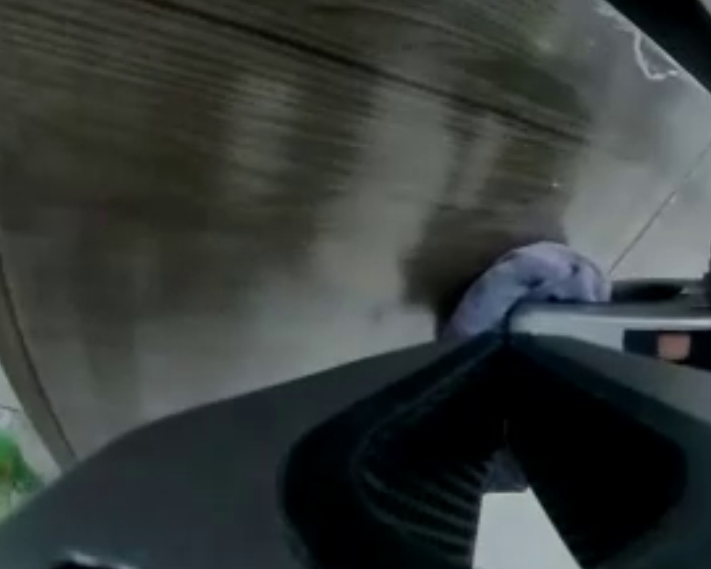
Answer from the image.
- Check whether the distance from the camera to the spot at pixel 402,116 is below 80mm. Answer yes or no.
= No.
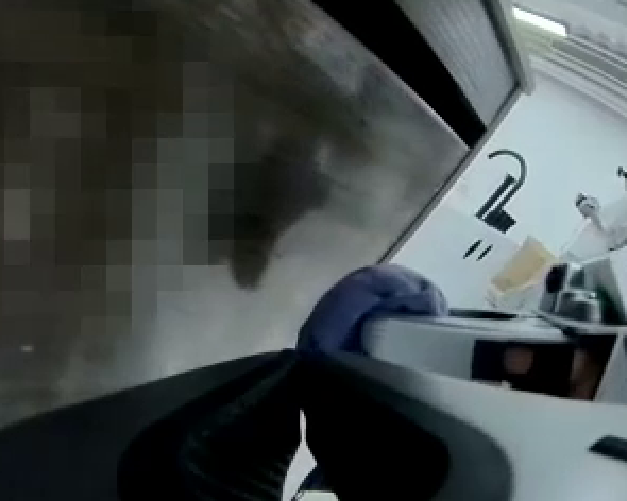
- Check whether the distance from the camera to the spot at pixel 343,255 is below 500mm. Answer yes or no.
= Yes.
